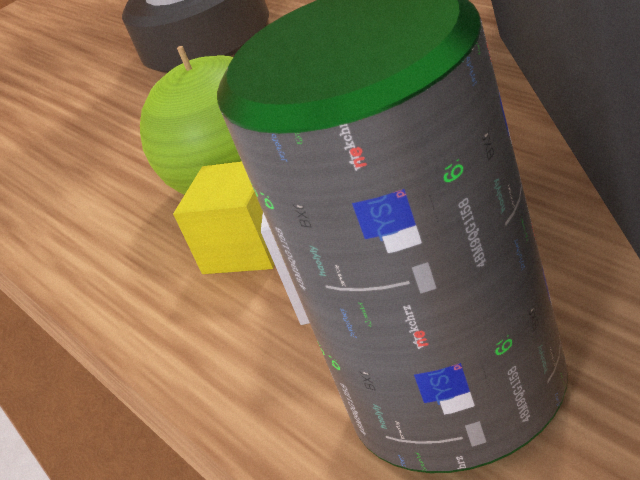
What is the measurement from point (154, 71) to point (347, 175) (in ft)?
1.262

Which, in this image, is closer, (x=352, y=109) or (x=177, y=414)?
(x=352, y=109)

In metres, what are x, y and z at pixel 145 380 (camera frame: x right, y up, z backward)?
(-0.062, -0.050, -0.374)

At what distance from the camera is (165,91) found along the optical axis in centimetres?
43.0

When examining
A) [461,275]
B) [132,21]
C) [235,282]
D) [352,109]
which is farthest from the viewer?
[132,21]

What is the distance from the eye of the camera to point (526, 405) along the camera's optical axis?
285 millimetres

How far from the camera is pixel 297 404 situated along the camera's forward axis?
1.114 ft

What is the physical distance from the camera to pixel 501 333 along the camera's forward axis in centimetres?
27.0

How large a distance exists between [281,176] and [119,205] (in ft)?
0.834

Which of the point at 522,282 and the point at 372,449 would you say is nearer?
the point at 522,282

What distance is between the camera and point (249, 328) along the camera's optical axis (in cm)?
38.0

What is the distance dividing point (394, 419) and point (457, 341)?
33 millimetres

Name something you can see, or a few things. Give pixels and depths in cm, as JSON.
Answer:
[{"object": "can", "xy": [402, 224], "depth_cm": 24.4}]

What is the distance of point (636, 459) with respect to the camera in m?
0.281

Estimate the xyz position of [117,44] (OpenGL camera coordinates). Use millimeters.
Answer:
(-125, 120, -652)

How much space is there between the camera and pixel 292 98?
235 mm

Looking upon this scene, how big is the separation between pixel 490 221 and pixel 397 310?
3.1 centimetres

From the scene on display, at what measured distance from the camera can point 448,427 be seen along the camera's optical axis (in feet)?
0.923
